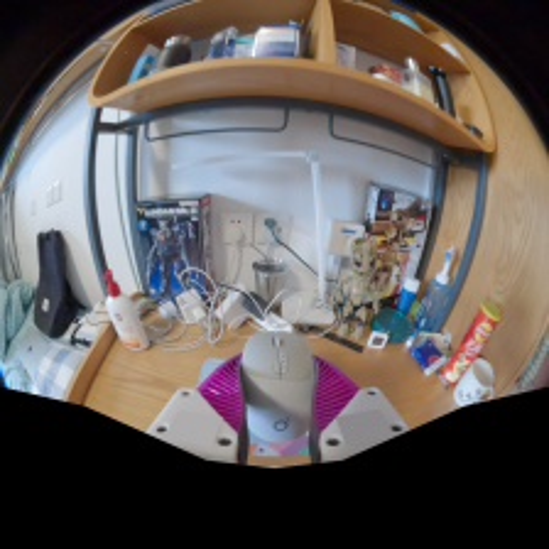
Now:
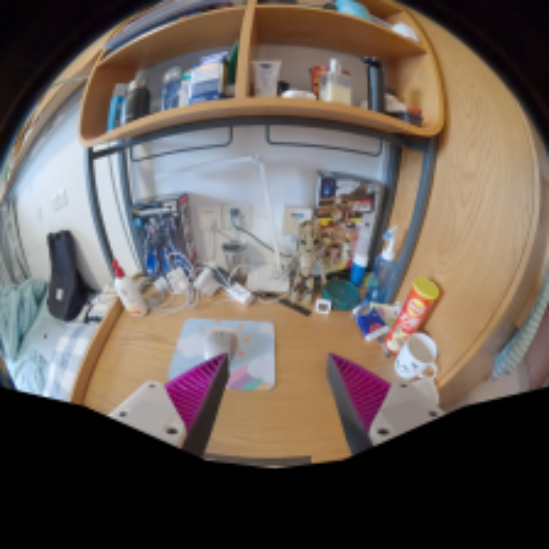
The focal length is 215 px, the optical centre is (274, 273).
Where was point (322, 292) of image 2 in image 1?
[372, 324]
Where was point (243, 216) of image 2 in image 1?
[280, 230]
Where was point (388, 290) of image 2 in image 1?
[439, 317]
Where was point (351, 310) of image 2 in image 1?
[404, 342]
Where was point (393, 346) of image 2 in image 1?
[452, 377]
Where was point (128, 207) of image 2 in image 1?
[132, 204]
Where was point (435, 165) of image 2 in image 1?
[487, 182]
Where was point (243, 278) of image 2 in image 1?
[277, 307]
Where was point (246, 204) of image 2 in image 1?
[284, 215]
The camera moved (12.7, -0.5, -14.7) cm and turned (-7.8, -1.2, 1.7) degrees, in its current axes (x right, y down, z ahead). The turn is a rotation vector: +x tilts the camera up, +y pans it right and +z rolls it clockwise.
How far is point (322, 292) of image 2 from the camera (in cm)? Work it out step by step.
Match in image 1: (372, 324)
Lens distortion: too large to triangulate
Estimated depth ≈ 70.5 cm
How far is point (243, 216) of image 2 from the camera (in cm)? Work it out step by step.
Match in image 1: (280, 230)
Lens distortion: small
Corrected for the turn = (280, 230) rotated by (7.8, 1.2, -1.7) degrees = (283, 198)
Disparity in x = 283 - 243 = 40 px
Pixels from centre = 283 - 274 = 9 px
Depth = (focal length * move right - pixels from centre * move ahead) / disparity = (215 * 12.7 - 9 * (-14.7)) / 40 = (2730.5 - (-132.3)) / 40 = 2862.8 / 40 = 71.6 cm
